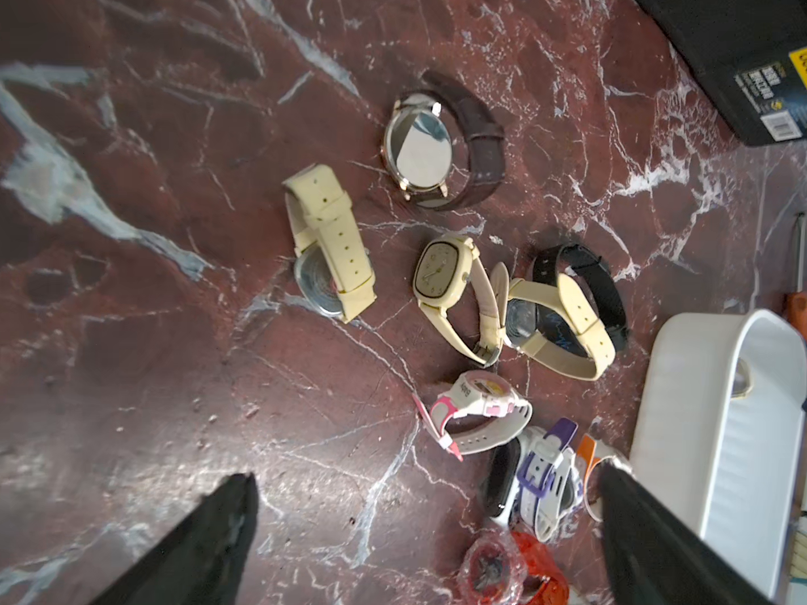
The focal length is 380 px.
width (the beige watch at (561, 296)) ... 0.066 m
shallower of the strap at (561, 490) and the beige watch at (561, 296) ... The beige watch
